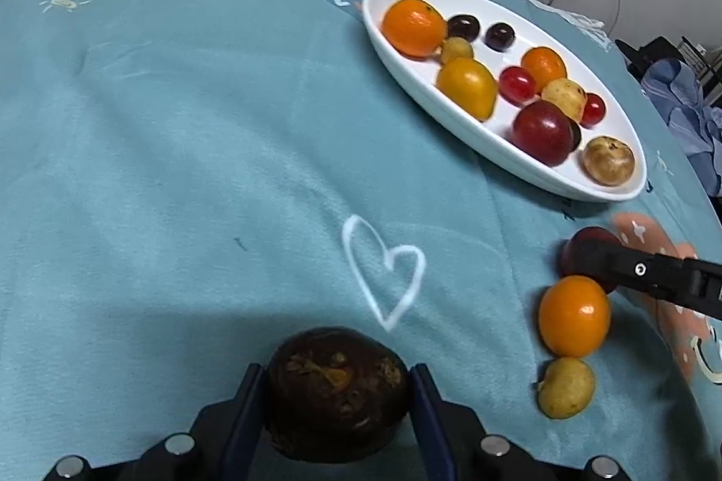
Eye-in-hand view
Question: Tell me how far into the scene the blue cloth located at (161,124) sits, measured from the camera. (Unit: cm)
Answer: The depth is 16.6 cm.

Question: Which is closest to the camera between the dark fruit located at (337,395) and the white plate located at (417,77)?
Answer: The dark fruit.

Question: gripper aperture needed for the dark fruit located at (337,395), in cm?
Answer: My estimate is 4.2 cm.

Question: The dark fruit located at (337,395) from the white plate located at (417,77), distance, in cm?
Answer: Somewhere around 16.2 cm.

